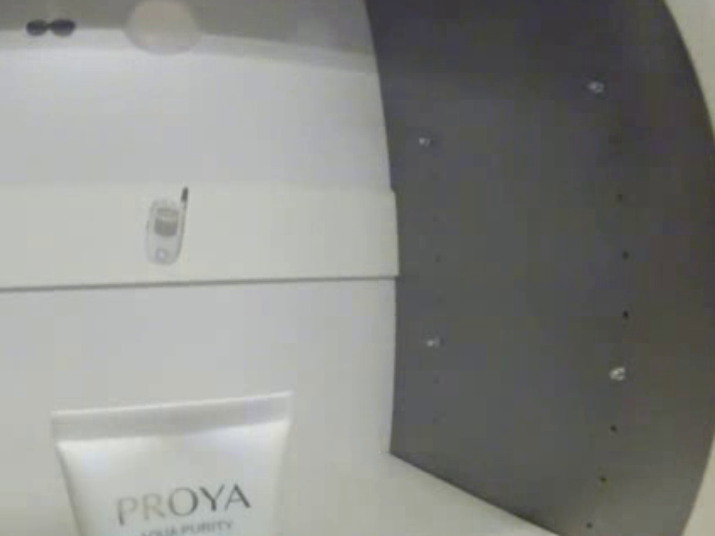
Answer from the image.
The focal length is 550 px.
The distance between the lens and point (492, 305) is 359 mm.
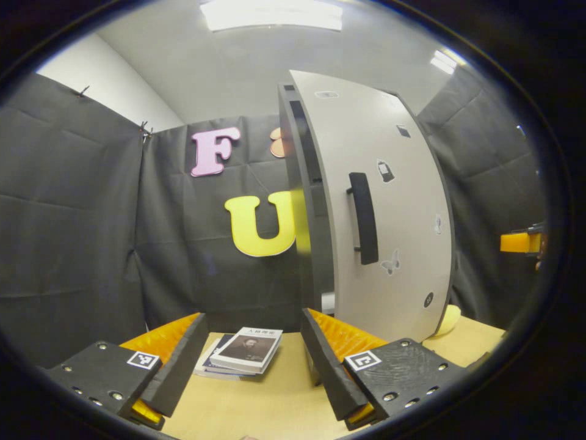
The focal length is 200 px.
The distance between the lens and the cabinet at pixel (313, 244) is 387 mm.
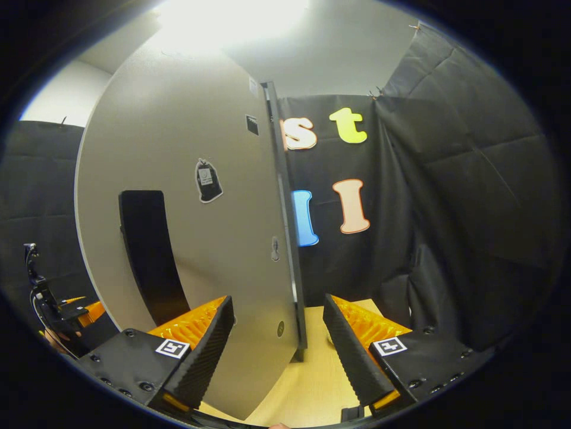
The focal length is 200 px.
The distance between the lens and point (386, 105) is 776 mm.
